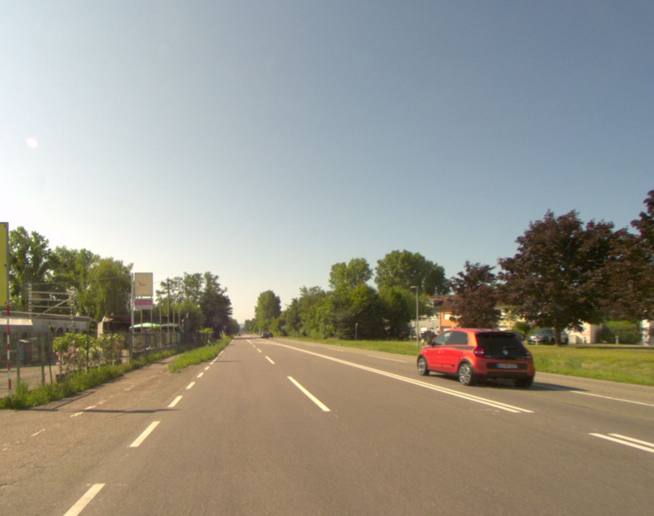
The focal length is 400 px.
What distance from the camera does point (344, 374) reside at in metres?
14.4

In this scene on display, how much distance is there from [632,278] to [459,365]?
22.6m

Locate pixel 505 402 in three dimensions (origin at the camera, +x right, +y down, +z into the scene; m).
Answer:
(3.73, 3.21, 9.44)

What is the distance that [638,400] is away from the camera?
10.9m

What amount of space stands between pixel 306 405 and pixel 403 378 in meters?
5.82

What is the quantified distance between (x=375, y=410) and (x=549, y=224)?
3301cm

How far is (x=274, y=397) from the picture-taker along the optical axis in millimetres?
9646

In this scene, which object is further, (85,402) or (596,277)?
(596,277)

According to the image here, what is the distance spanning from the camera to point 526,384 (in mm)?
9140

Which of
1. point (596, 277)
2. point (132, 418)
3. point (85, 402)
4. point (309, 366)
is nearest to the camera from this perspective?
point (132, 418)

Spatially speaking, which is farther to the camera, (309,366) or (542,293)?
(542,293)

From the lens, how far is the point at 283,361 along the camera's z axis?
68.9ft

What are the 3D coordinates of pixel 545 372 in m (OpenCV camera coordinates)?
(4.34, 2.47, 9.33)

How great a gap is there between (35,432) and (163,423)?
95.7 inches

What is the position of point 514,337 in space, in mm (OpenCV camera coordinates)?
(4023, 1886, 10084)

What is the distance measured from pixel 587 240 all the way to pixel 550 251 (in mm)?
2570

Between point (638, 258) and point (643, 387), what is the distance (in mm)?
17958

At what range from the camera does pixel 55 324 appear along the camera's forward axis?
83.9 feet

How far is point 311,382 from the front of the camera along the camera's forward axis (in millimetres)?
12444

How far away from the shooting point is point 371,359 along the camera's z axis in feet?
73.7

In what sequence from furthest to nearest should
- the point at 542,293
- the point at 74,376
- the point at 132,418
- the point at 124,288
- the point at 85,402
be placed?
the point at 124,288 → the point at 542,293 → the point at 74,376 → the point at 85,402 → the point at 132,418

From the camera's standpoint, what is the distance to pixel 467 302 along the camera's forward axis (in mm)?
47116
